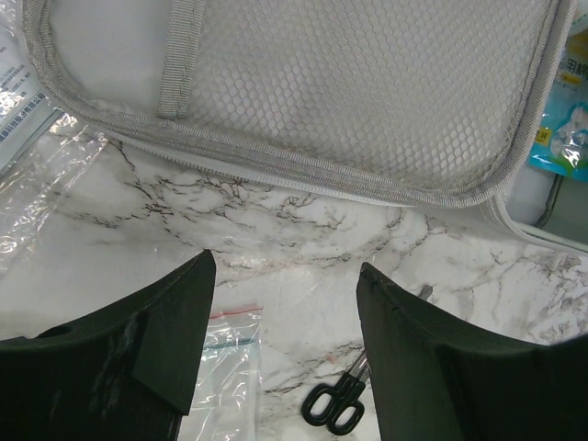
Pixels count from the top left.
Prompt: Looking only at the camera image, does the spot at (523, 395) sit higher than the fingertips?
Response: no

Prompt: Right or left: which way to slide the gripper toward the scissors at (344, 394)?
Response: right

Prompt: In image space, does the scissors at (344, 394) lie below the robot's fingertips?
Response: yes

